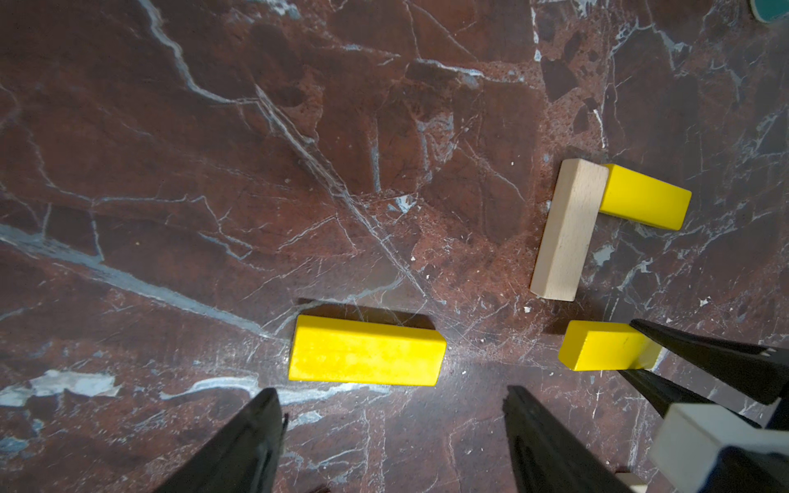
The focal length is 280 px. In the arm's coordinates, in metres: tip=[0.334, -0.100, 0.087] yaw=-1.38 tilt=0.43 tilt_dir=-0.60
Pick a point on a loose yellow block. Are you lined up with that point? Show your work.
Loose yellow block: pixel (364, 355)
Going straight down, the gripper lands at: (355, 315)
Error right in the image ≈ 0.002 m
Error up in the image ≈ -0.019 m
Image right, in the arm's axes = (cos(yaw), sin(yaw)) = (cos(-1.38), sin(-1.38)) = (0.190, -0.982)
Image up, in the arm's axes = (-sin(yaw), cos(yaw)) = (0.982, 0.190)
Move = error right × image right + error up × image up = 0.002 × (0.190, -0.982) + (-0.019) × (0.982, 0.190) = (-0.018, -0.006) m
Goal = tip + move = (0.334, -0.100) + (-0.018, -0.006) = (0.316, -0.106) m
Distance to move = √((-0.018)² + (-0.006)²) = 0.019 m
Lined up (within 0.02 m)? 0.019 < 0.02, so yes
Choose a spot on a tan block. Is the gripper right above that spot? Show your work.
Tan block: pixel (564, 229)
Going straight down, the gripper lands at: (355, 315)
Error right in the image ≈ 0.140 m
Error up in the image ≈ 0.043 m
Image right, in the arm's axes = (cos(yaw), sin(yaw)) = (cos(-1.38), sin(-1.38)) = (0.190, -0.982)
Image up, in the arm's axes = (-sin(yaw), cos(yaw)) = (0.982, 0.190)
Move = error right × image right + error up × image up = 0.140 × (0.190, -0.982) + 0.043 × (0.982, 0.190) = (0.069, -0.129) m
Goal = tip + move = (0.334, -0.100) + (0.069, -0.129) = (0.403, -0.229) m
Distance to move = √(0.069² + (-0.129)²) = 0.146 m
Lined up (within 0.02 m)? 0.146 ≥ 0.02, so no
